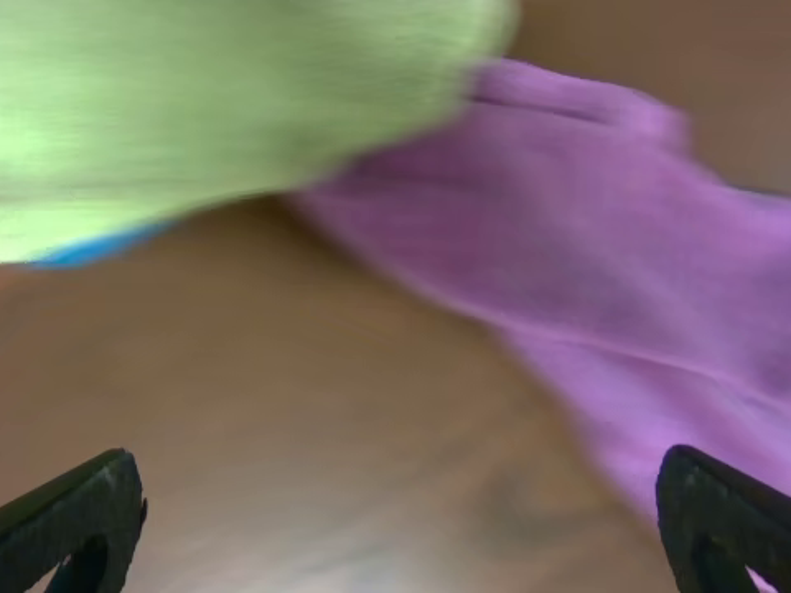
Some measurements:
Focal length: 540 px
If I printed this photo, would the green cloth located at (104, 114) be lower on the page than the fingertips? Nope
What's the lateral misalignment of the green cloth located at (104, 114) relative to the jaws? 115 millimeters left
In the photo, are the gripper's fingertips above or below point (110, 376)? Below
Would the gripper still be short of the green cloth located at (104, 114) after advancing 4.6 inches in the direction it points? Yep
